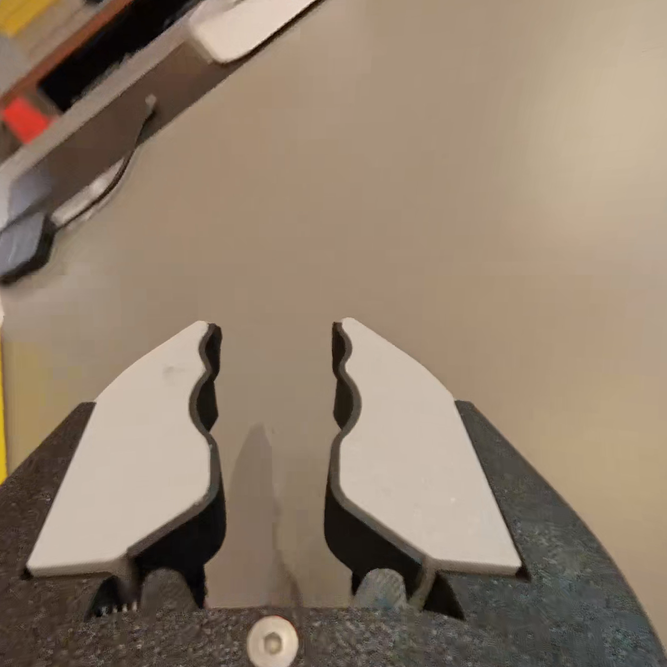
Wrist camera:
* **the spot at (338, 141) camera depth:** 0.274 metres
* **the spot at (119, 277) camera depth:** 0.284 metres
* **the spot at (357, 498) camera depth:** 0.071 metres
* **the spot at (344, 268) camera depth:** 0.222 metres
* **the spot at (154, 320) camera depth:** 0.251 metres
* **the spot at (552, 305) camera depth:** 0.179 metres
